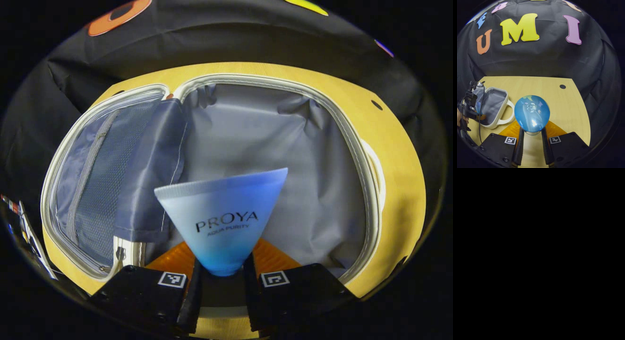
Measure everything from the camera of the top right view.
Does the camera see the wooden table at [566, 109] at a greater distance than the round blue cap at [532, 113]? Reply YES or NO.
YES
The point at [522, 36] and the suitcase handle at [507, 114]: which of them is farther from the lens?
the point at [522, 36]
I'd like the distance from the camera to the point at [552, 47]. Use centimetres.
58.4 centimetres
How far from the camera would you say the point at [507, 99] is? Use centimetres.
41.9 centimetres
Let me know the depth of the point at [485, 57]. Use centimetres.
67.0 centimetres
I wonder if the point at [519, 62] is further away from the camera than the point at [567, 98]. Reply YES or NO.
YES
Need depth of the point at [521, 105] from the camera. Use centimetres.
8.2 centimetres
